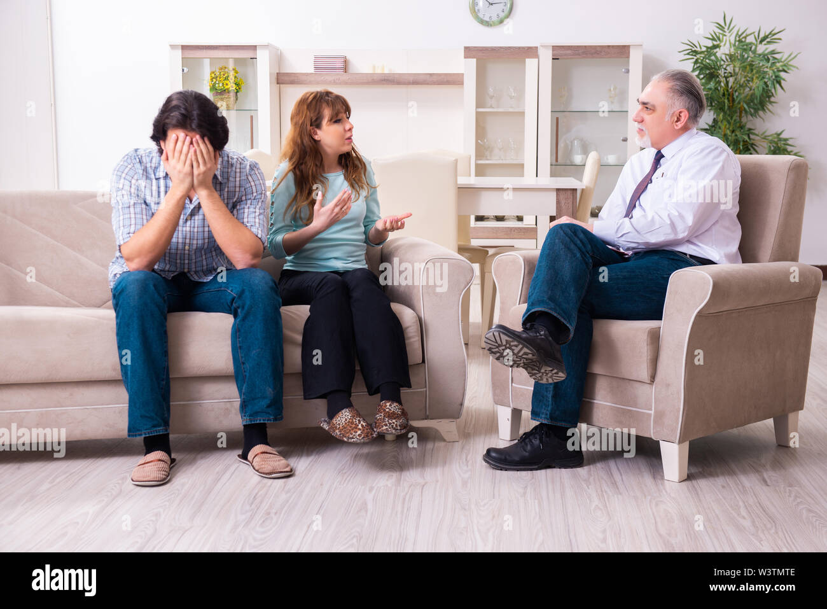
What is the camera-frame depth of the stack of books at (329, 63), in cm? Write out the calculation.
Opposite edges: (312, 63), (347, 64)
Real size parallel to the image plane ~ 24.9 cm
Size in pixels = sqrt((347 - 312)**2 + (64 - 63)**2) = 35 px
Focal length ~ 780 px
Depth = focal length * real size / size in pixels = 780 * 24.9 / 35 = 554.9 cm
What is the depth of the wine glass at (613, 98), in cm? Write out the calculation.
Opposite edges: (612, 84), (612, 109)
Real size parallel to the image plane ~ 17.2 cm
Size in pixels = 109 - 84 = 25 px
Depth = focal length * real size / size in pixels = 780 * 17.2 / 25 = 536.6 cm
